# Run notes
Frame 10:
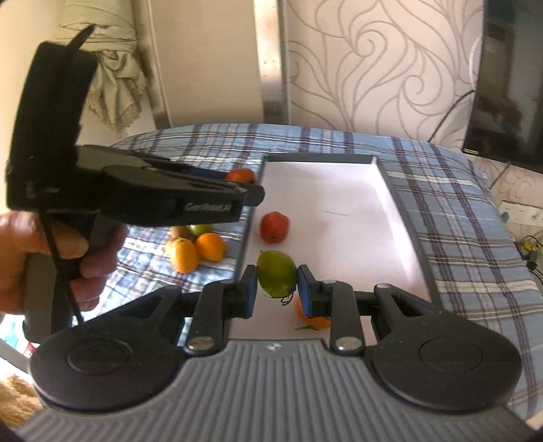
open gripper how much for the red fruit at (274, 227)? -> 33 millimeters
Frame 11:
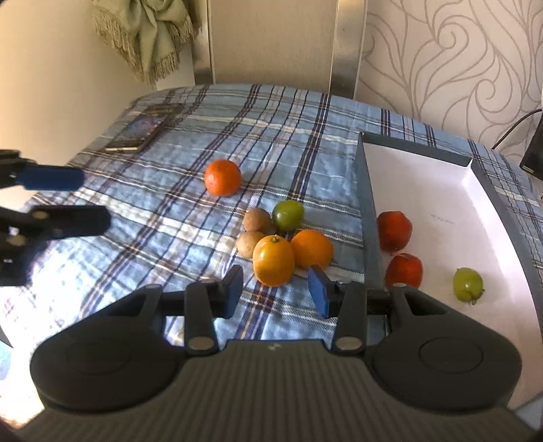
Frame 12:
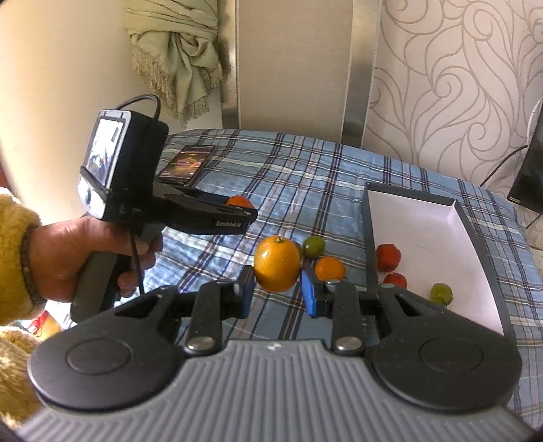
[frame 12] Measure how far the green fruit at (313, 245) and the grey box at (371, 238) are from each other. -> Roughly 70 millimeters in a straight line.
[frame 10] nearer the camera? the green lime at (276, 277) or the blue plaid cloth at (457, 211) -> The green lime is closest.
